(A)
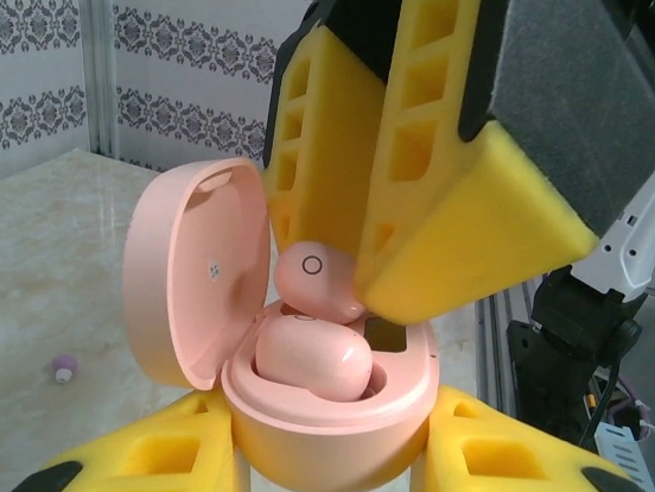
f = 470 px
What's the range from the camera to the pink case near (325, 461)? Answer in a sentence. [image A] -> Measured from the camera, the pink case near (325, 461) is 7.1 centimeters away.
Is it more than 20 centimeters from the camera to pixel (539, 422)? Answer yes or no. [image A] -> Yes
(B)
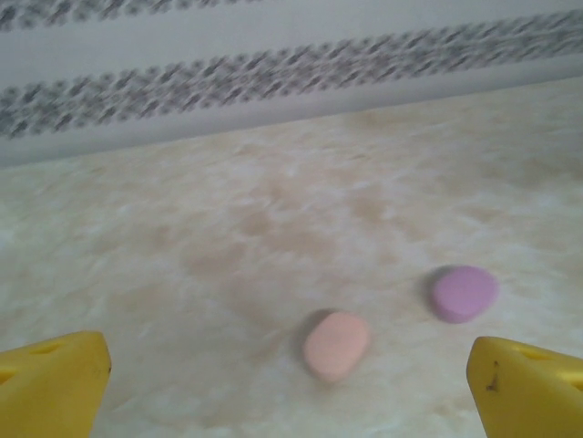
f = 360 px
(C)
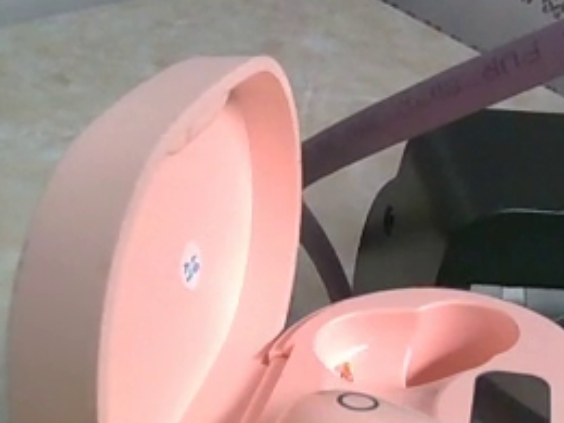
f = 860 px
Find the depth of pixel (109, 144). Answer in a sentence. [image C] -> The depth of pixel (109, 144) is 7.6 centimeters.
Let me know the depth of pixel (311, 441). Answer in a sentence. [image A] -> Along the camera's viewing axis, pixel (311, 441) is 7.0 centimeters out.
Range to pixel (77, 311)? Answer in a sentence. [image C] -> Pixel (77, 311) appears at a camera distance of 6.7 centimeters.
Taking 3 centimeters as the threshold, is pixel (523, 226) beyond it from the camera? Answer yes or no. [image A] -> Yes
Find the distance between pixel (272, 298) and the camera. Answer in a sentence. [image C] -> The camera sees pixel (272, 298) at a depth of 11.6 centimeters.
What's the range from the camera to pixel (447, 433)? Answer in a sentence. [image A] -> From the lens, pixel (447, 433) is about 7.2 centimeters away.
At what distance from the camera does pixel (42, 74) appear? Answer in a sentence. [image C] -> The scene depth at pixel (42, 74) is 61.9 centimeters.
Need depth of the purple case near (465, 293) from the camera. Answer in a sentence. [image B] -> The distance between the camera and the purple case near (465, 293) comes out to 31.4 centimeters.
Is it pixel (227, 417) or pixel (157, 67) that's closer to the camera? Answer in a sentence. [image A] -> Comparing how far pixel (227, 417) and pixel (157, 67) are from the camera, the nearer is pixel (227, 417).
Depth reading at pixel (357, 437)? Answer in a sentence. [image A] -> Pixel (357, 437) lies at roughly 6.9 centimeters from the camera.
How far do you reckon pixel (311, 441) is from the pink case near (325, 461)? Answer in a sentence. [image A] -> The distance of pixel (311, 441) from the pink case near (325, 461) is about 0.5 centimeters.
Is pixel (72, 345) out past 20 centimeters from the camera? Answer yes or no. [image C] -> No
